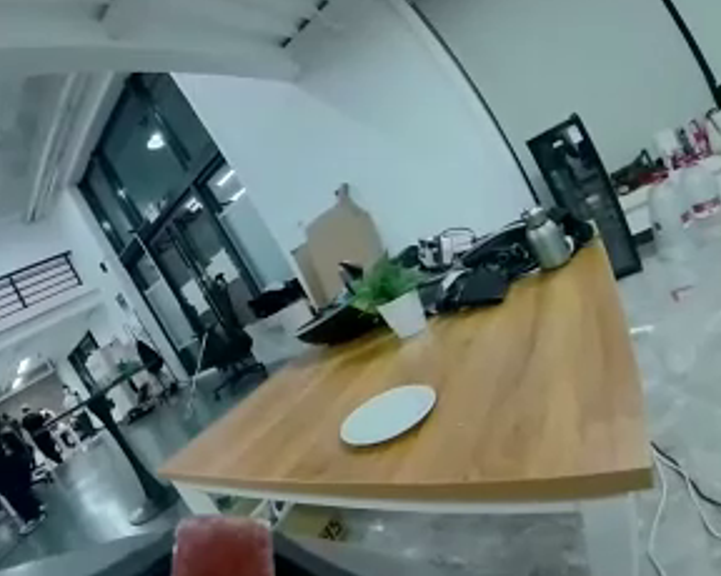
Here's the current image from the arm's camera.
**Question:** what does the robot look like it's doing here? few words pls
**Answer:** Probably approaching a tabletop item

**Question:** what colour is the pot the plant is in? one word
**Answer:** White

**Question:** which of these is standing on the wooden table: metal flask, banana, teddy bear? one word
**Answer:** Flask

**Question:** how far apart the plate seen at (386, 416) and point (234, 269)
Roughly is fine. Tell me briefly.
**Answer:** They're about 4.3 m apart.

